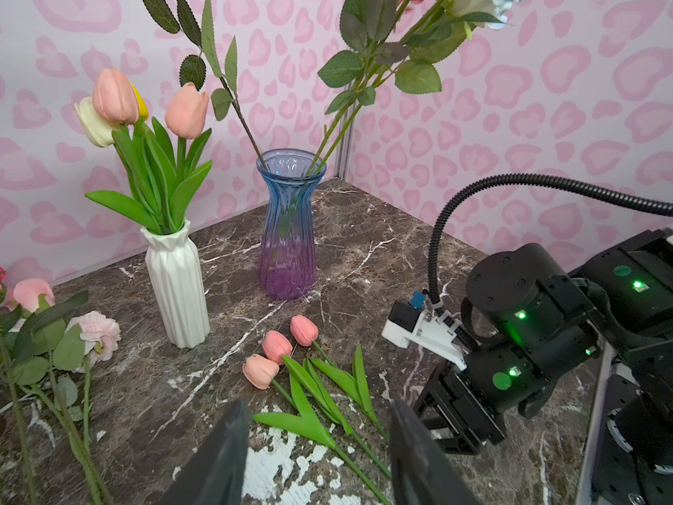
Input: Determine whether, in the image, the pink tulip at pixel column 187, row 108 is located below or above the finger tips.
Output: Above
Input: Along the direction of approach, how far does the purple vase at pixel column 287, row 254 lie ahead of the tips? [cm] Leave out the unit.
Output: 35.5
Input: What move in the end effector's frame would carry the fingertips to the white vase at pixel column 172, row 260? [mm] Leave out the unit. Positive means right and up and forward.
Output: (-171, -85, 244)
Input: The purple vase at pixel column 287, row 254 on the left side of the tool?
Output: Yep
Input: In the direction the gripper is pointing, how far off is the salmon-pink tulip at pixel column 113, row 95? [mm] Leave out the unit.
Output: 228
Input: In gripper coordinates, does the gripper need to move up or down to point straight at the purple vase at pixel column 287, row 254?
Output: down
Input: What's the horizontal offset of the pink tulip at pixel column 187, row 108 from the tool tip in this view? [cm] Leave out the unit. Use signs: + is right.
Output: -11.6
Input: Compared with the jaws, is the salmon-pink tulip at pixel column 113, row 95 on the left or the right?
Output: left
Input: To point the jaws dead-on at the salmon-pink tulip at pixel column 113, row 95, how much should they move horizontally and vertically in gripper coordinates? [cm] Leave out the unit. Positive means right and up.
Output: (-18.0, 8.0)
